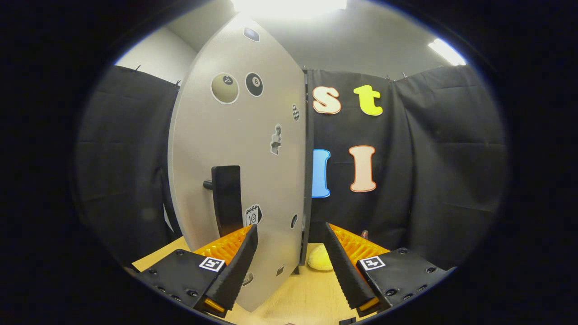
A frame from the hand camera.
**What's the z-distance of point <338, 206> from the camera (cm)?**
83.7 cm

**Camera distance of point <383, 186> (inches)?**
30.7 in

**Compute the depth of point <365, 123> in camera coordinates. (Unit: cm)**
79.5 cm

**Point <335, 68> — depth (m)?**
0.814 m

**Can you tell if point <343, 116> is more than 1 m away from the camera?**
no

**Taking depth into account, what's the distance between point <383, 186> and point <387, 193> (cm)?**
6.4 cm

